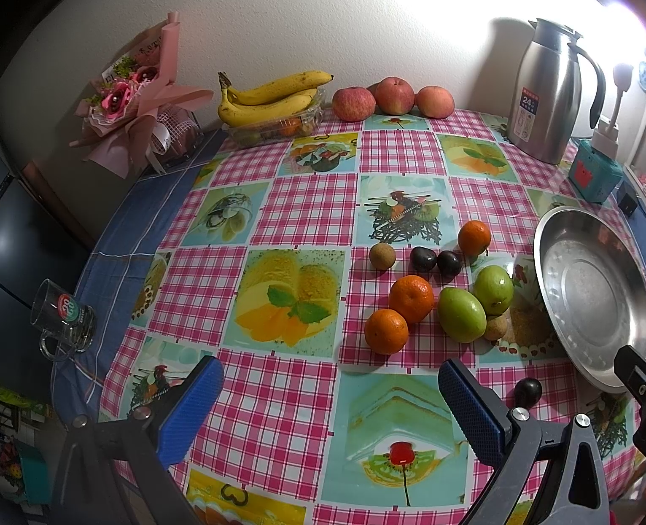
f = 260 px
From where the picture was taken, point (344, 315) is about 0.24 metres away.
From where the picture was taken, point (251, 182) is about 0.38 metres away.
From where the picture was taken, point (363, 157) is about 0.36 metres away.
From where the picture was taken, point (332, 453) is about 0.16 metres away.
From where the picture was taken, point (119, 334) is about 0.27 metres away.
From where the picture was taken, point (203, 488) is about 0.15 metres away.
